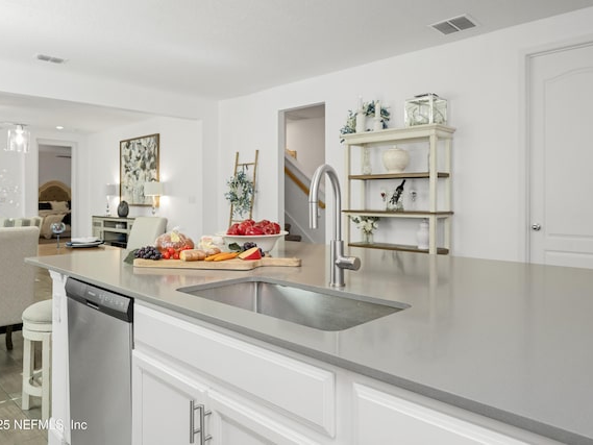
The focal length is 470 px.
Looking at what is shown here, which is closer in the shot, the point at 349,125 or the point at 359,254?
the point at 359,254

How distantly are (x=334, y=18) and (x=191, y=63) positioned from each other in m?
1.83

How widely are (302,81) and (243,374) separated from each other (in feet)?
15.6

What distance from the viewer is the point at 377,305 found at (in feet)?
4.23

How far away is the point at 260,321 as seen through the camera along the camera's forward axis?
105 centimetres

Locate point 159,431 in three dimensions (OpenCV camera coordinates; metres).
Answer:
(-0.39, 0.60, 1.34)

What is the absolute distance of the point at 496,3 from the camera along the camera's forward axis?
3.24 meters

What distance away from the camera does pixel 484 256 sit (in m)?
3.88

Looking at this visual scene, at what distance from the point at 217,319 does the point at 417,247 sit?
10.8 feet

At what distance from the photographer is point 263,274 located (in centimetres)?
169

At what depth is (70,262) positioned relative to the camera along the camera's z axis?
2.06 m

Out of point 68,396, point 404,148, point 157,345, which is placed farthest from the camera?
point 404,148

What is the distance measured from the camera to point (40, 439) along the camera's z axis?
2199 millimetres

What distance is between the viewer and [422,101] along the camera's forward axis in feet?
13.0

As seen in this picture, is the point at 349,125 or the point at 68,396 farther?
the point at 349,125

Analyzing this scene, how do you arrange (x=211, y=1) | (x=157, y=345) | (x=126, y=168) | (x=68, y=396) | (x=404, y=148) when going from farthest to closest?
1. (x=126, y=168)
2. (x=404, y=148)
3. (x=211, y=1)
4. (x=68, y=396)
5. (x=157, y=345)

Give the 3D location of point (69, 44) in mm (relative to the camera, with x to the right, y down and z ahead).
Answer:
(-2030, -1593, 4204)

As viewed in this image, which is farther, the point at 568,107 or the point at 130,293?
the point at 568,107

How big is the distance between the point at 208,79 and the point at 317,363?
5.01 meters

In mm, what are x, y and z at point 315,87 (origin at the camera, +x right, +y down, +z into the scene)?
(212, -1524, 5235)

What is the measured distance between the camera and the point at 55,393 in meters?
1.94

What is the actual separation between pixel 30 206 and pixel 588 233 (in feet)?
29.6

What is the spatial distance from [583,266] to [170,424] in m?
3.26
